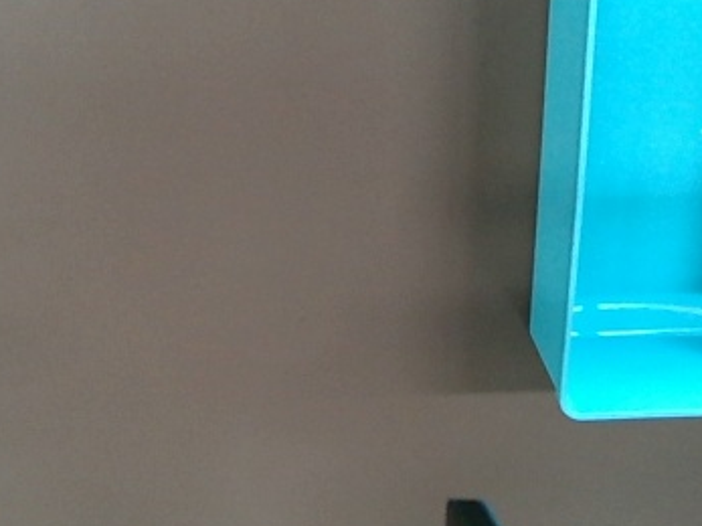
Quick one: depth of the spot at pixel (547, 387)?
Approx. 611 mm
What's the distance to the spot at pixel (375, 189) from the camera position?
Approx. 552 mm
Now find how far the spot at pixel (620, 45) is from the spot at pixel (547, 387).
Approx. 253 mm
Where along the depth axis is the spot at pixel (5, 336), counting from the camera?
Approx. 566 mm
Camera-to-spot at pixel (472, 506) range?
Approx. 145 mm
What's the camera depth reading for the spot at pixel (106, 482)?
Approx. 609 mm
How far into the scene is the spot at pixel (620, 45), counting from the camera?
Approx. 531 mm
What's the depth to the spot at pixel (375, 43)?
Approx. 521 mm
